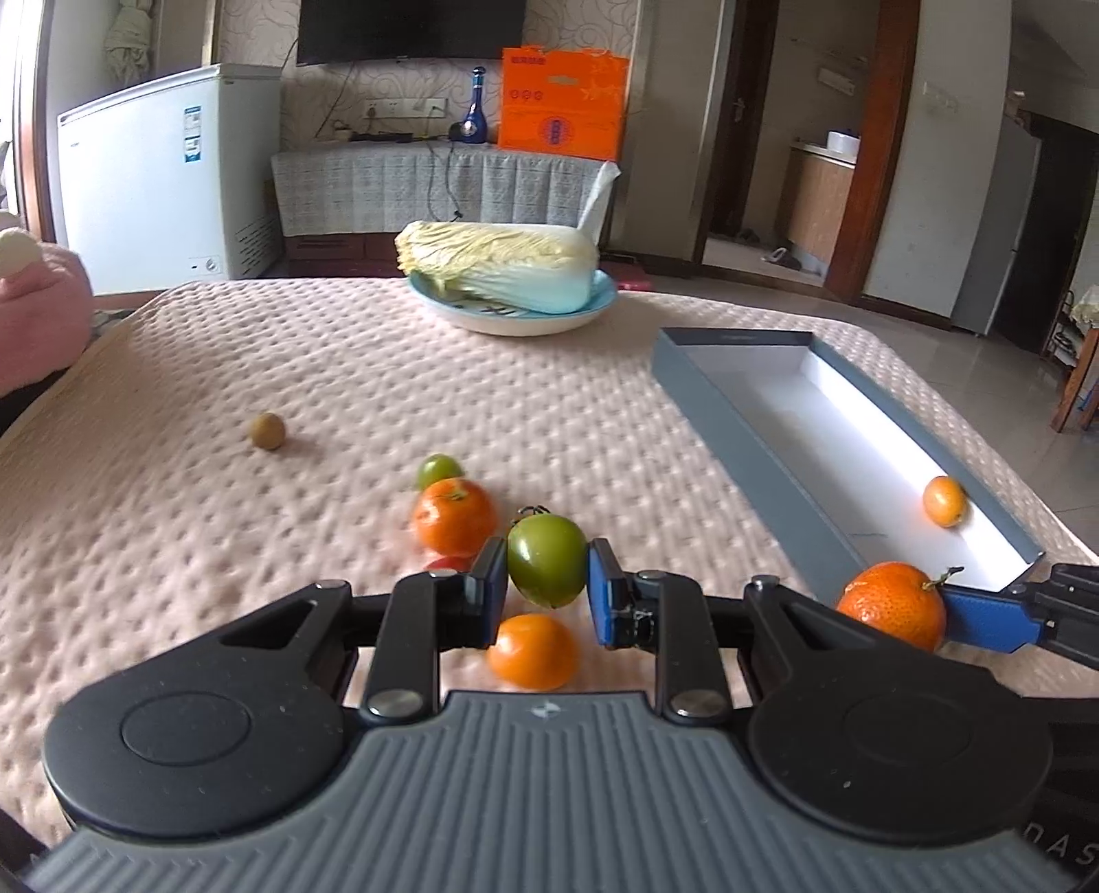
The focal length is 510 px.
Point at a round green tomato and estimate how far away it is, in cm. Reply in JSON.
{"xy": [547, 560], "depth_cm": 13.6}
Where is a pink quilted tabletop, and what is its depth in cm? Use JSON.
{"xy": [275, 358], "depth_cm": 38.1}
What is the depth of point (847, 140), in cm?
236.1
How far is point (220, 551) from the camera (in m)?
0.22
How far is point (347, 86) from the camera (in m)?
1.65
